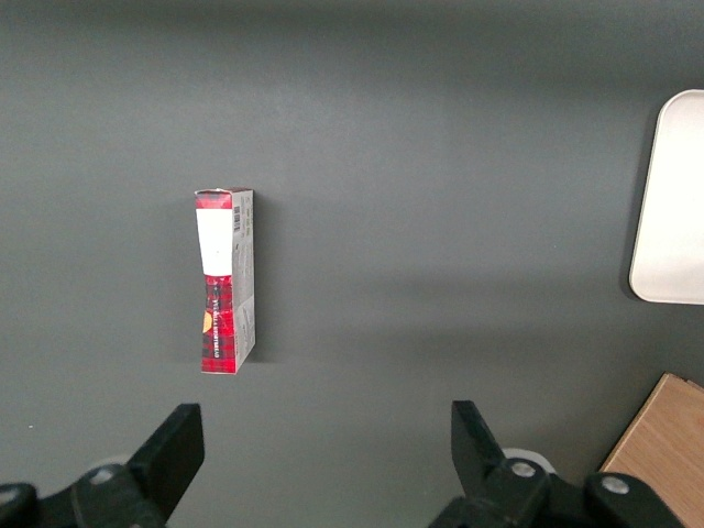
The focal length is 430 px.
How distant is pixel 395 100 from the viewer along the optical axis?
50.5 centimetres

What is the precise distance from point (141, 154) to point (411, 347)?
419 mm

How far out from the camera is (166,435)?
0.386 feet

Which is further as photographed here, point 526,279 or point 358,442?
point 358,442

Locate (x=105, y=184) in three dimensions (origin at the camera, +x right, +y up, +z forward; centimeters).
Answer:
(-30.9, 10.6, 52.4)

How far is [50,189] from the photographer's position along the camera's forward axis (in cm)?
52.5

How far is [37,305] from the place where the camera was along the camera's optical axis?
555 millimetres

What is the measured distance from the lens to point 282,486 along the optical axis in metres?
0.614

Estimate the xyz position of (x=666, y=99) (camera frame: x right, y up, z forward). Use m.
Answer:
(0.371, 0.203, 0.507)

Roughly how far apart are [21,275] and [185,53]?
1.157ft

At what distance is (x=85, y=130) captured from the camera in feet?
1.677

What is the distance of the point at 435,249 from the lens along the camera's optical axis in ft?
1.783

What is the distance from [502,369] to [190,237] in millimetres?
447

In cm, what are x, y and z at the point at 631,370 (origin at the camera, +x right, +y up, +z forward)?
(37.8, -13.7, 57.8)

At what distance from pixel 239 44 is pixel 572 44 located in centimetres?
38.8

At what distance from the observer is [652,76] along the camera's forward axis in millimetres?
501

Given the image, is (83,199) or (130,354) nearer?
(83,199)

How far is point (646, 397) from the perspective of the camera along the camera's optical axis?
0.586 meters

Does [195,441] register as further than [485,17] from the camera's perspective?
No

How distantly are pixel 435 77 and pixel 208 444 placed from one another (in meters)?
0.578

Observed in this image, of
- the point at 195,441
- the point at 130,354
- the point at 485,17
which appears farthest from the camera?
the point at 130,354

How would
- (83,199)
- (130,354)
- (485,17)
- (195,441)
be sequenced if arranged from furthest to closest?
(130,354) → (83,199) → (485,17) → (195,441)

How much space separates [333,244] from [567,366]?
1.171 ft
